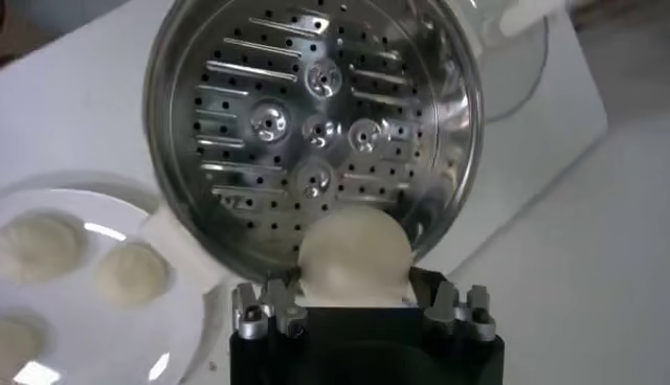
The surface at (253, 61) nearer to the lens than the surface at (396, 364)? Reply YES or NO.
NO
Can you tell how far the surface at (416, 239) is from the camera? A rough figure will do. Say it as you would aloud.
thirty-five centimetres
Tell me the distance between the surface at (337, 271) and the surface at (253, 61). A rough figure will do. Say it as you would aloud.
twenty-two centimetres
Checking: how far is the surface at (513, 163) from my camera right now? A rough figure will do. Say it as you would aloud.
sixty-two centimetres
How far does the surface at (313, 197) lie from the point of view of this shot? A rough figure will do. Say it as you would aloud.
thirty-six centimetres
